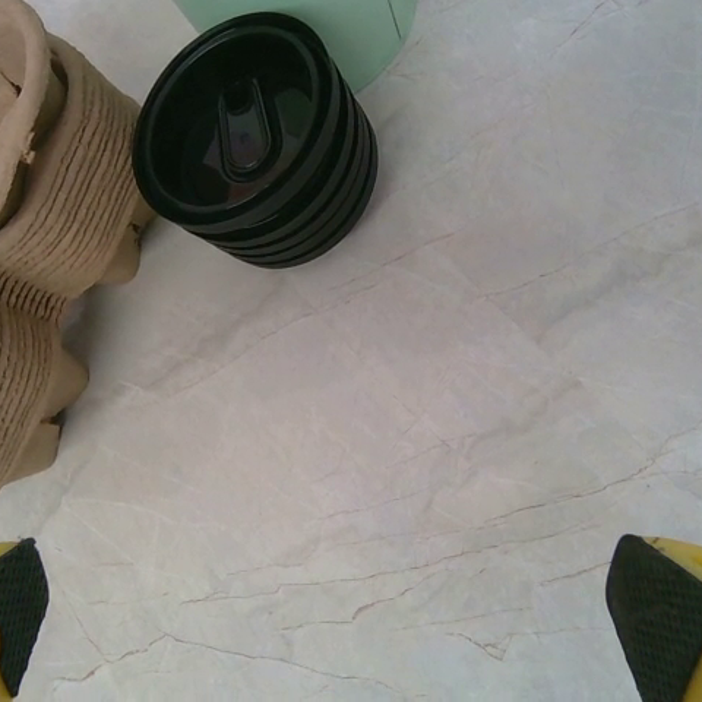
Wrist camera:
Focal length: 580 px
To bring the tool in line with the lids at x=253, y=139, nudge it left.
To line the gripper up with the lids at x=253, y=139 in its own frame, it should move 28 millimeters to the left and 47 millimeters up.
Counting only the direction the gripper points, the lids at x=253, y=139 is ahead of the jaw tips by 180 millimeters.
